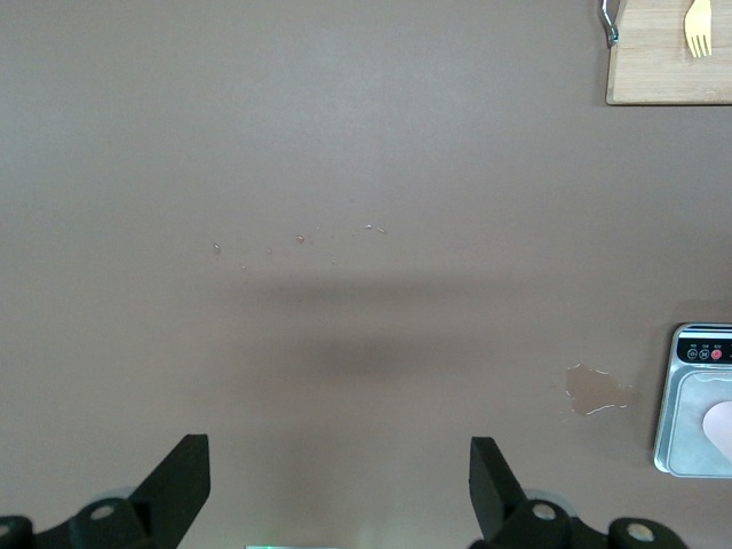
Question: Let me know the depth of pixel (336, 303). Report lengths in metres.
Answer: 0.553 m.

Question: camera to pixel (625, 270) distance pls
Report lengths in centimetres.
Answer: 53.8 cm.

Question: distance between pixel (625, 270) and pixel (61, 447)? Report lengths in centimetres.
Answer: 77.8 cm.

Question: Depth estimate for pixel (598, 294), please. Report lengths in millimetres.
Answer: 545 mm.

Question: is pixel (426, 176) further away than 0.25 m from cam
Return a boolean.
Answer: True

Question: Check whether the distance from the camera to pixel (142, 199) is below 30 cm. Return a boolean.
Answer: False

